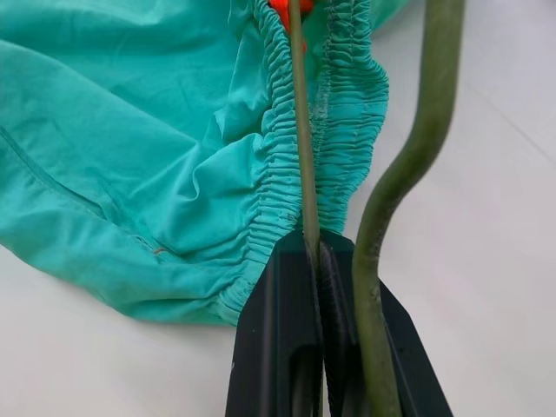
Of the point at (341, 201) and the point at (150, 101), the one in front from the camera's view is the point at (341, 201).
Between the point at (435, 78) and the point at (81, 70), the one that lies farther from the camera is the point at (81, 70).
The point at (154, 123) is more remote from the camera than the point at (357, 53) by 3.1 cm.
